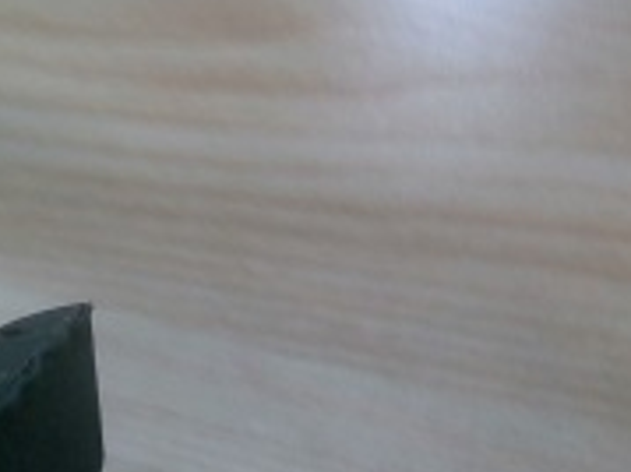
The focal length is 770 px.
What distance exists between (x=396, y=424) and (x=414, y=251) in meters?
0.035

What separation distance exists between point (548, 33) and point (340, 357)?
104 millimetres

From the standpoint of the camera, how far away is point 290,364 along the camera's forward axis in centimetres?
13.0

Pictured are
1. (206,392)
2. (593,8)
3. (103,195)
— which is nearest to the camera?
(206,392)

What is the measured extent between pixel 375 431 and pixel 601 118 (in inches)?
3.69

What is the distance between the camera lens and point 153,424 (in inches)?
4.76

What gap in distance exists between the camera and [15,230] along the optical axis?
0.455ft

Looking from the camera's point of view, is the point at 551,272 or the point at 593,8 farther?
the point at 593,8

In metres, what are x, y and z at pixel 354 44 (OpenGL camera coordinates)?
(0.009, 0.043, -0.178)

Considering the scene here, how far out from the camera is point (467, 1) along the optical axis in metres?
0.191

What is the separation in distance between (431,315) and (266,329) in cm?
3.0

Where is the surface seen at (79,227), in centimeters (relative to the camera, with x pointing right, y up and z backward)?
(-4.3, 0.1, -14.1)

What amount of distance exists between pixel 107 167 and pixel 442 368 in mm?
74

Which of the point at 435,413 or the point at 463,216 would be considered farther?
the point at 463,216

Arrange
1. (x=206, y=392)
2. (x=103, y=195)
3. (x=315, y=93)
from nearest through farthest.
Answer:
(x=206, y=392)
(x=103, y=195)
(x=315, y=93)

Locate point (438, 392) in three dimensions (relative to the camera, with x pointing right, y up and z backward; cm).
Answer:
(2.1, -2.7, -13.0)

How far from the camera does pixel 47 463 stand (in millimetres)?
78

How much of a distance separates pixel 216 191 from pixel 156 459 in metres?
0.054

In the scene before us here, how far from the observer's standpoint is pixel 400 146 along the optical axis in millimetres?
161

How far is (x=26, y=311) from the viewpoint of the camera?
5.11 inches

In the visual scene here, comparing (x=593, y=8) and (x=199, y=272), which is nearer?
(x=199, y=272)

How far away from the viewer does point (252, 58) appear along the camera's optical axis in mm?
171

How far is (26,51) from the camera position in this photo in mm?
164
